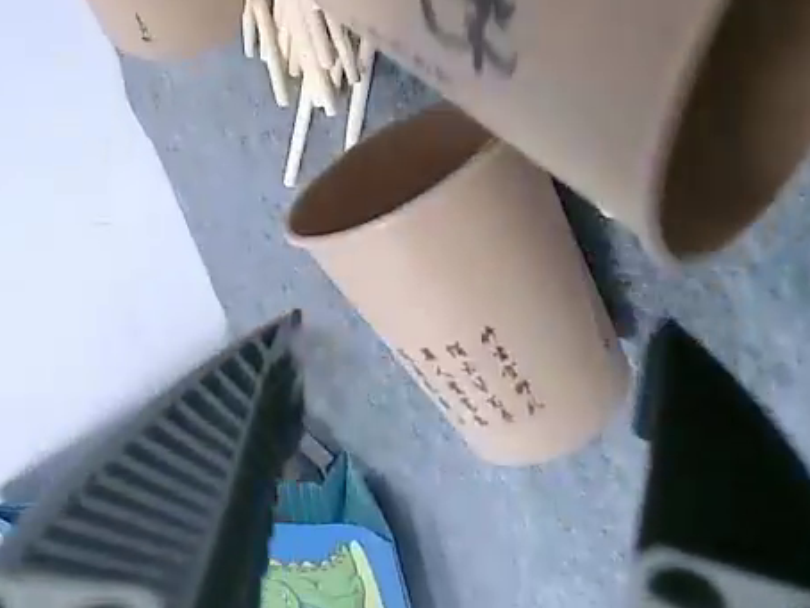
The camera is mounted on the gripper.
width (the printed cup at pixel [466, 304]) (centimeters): 6.0
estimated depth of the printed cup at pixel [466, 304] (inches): 7.7
